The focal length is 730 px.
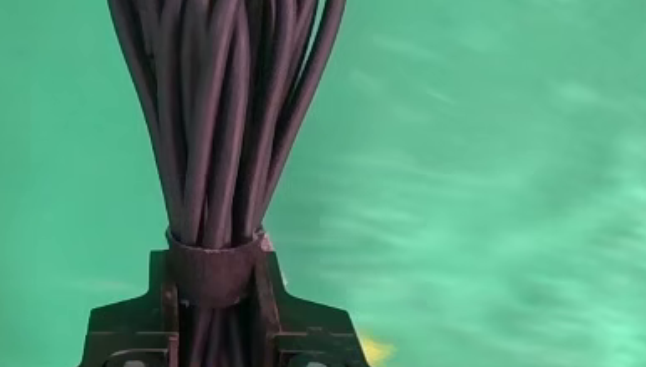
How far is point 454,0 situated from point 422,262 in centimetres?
6.9

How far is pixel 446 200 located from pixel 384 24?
50mm

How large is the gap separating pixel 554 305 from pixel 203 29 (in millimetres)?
135

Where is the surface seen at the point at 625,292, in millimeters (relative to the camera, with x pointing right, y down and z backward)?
(81, 30, -216)

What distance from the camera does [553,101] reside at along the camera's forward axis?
20.8 centimetres

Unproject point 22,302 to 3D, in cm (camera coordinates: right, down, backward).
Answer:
(-9.2, 3.6, -21.1)

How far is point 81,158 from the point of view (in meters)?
0.206

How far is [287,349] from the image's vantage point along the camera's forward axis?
0.126 metres

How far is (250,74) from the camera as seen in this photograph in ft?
0.446

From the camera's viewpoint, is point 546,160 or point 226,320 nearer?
point 226,320

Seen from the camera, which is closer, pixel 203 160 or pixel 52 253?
pixel 203 160

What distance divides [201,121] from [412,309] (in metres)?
0.105

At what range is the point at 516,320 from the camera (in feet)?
0.708

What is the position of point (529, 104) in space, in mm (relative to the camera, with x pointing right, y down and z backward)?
(52, -20, -207)

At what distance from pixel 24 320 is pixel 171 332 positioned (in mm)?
105

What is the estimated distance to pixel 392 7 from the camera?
20.3 cm

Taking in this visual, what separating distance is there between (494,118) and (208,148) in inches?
3.84

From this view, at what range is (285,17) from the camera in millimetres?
136

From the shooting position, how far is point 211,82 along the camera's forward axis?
0.131 meters

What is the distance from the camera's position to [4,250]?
0.683 ft

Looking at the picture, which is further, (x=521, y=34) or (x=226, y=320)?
(x=521, y=34)
